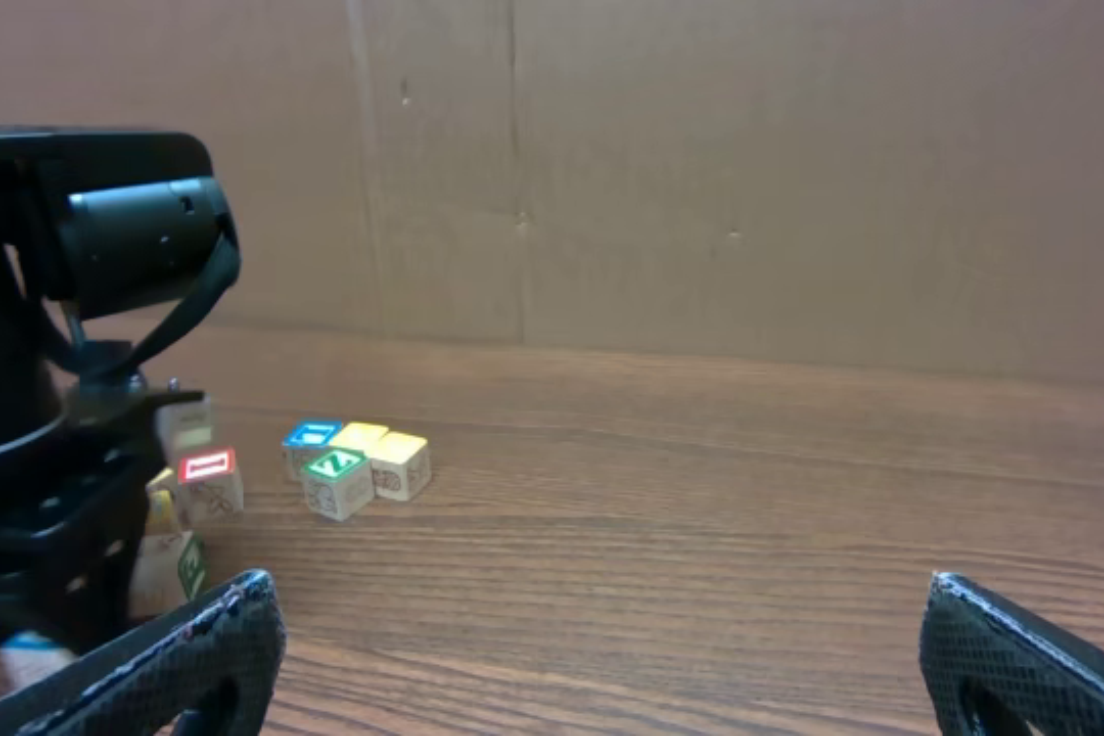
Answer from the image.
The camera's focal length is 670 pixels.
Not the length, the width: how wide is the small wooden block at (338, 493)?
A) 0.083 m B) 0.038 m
B

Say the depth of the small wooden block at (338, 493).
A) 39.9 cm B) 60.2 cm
A

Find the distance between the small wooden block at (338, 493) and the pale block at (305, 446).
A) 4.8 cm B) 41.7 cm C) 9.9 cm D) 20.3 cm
A

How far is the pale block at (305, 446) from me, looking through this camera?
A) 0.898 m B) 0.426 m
B

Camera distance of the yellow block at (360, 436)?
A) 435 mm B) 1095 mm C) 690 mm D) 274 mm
A

